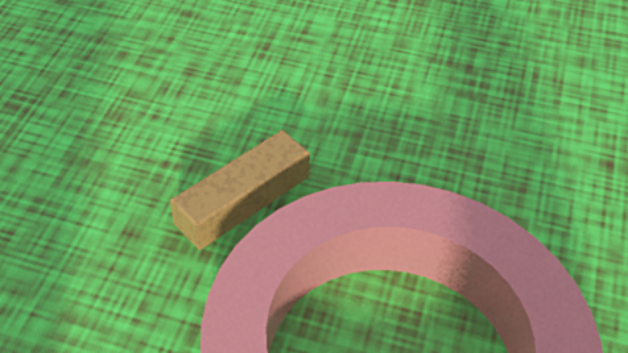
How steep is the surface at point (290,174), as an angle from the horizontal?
89 deg
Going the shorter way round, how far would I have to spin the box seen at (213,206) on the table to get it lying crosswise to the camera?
42 deg
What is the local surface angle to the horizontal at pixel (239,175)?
0 deg
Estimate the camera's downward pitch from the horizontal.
49 deg
